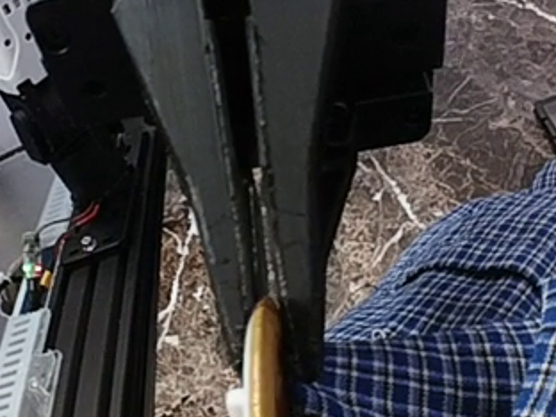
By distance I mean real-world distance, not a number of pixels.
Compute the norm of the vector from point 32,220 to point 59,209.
4.3 cm

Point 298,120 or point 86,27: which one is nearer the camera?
Point 298,120

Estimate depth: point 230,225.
10.2 cm

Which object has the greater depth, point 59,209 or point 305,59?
Point 59,209

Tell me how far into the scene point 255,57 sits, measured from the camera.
10.8 cm

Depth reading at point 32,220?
60.7 cm

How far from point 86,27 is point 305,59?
5.3 cm

